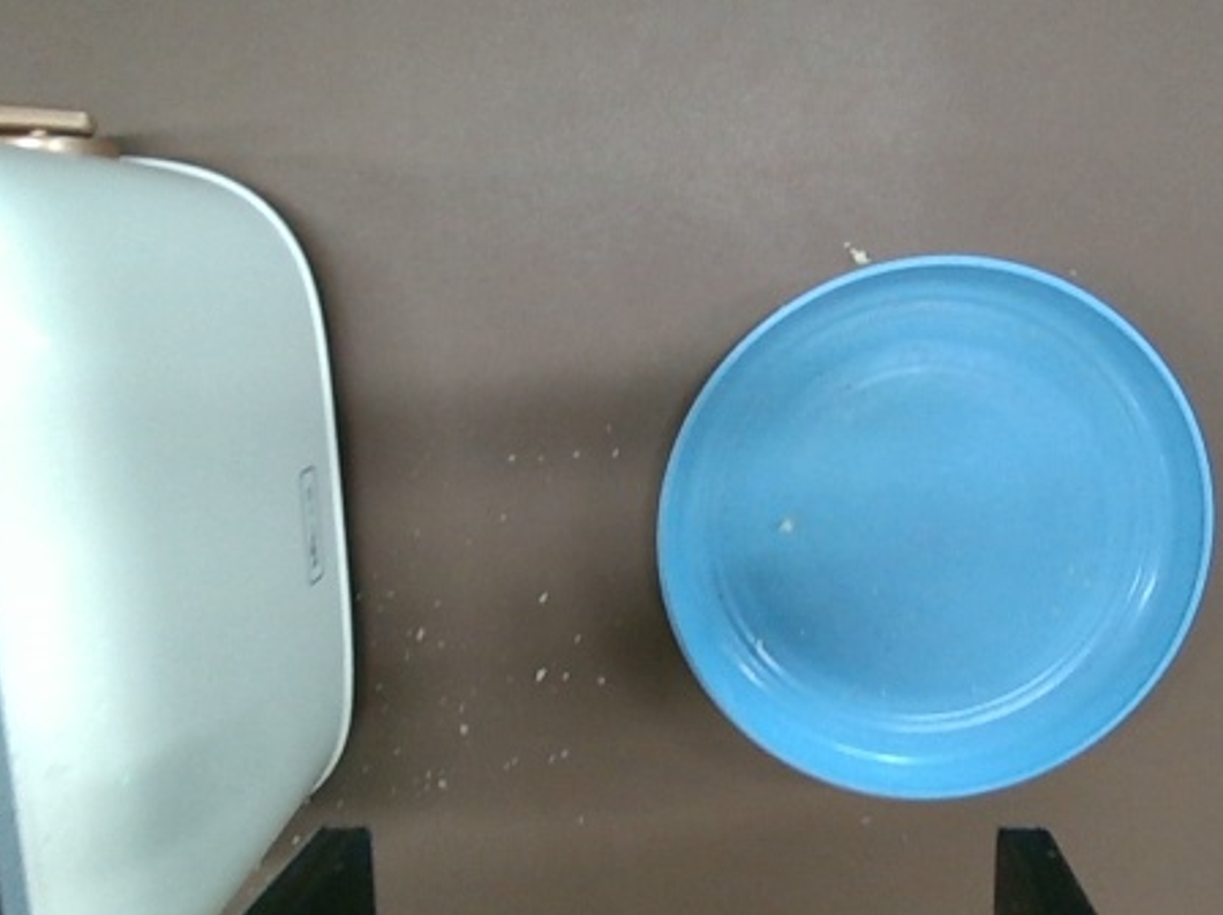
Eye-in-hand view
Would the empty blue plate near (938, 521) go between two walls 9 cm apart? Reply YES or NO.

NO

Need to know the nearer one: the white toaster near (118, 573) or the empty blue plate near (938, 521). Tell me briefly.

The white toaster.

